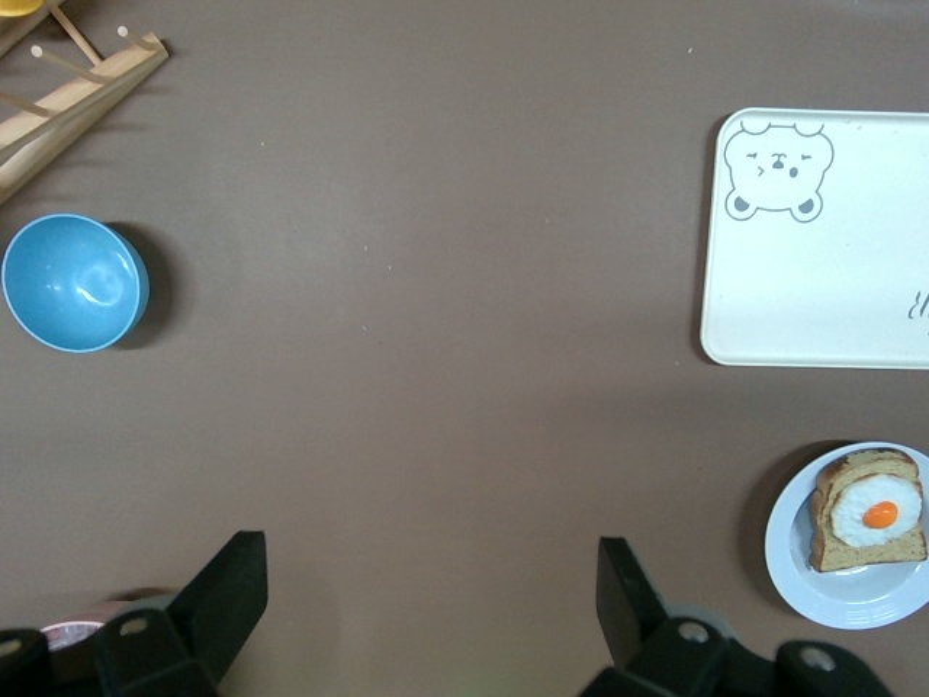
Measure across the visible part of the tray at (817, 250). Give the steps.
Physical size ≈ 26.7 cm
Edges: (814, 365), (820, 111)
Size in pixels = √((820 - 814)² + (365 - 111)²) = 254 px
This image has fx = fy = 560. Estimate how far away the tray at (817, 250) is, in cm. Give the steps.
Distance = focal length · physical size / size in pixels = 560 · 26.7 / 254 = 58.9 cm
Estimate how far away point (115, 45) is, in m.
0.57
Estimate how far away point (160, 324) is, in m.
0.61
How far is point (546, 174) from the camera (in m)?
0.59
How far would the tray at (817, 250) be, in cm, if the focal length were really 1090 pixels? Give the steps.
Distance = focal length · physical size / size in pixels = 1090 · 26.7 / 254 = 114.6 cm
